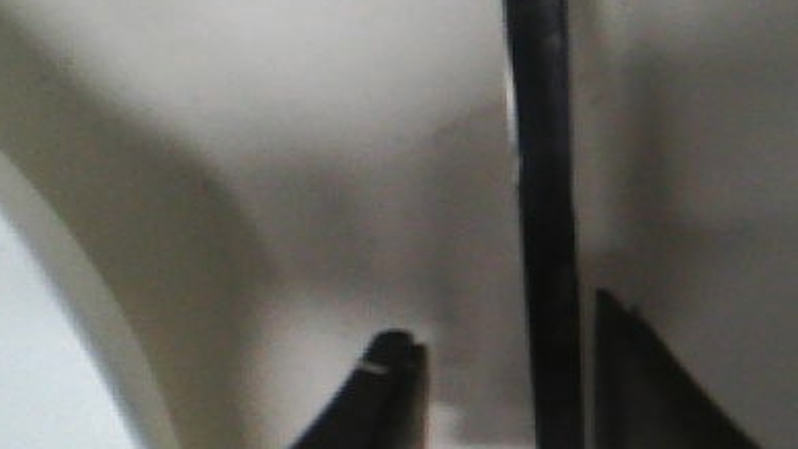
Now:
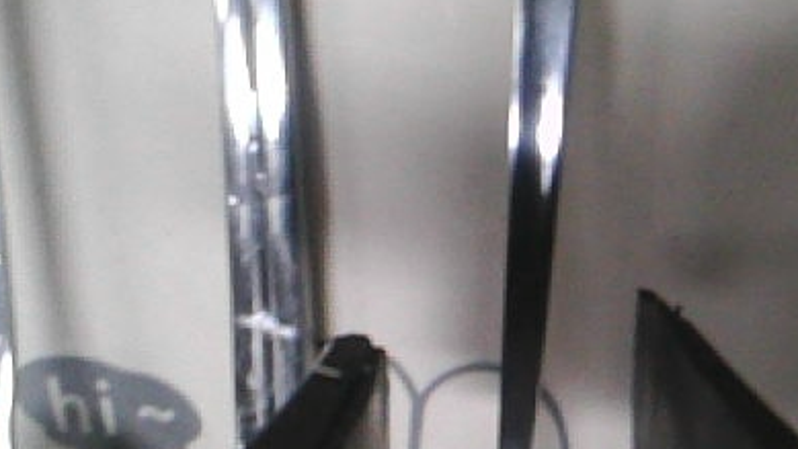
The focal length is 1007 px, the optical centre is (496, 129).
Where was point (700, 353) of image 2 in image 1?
on the gripper
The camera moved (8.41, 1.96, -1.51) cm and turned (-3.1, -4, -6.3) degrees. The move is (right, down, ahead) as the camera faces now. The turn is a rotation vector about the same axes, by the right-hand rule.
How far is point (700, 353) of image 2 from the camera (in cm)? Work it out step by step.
Same point in image 1: it moves with the camera, so can't triangulate
Depth ≈ 10.3 cm
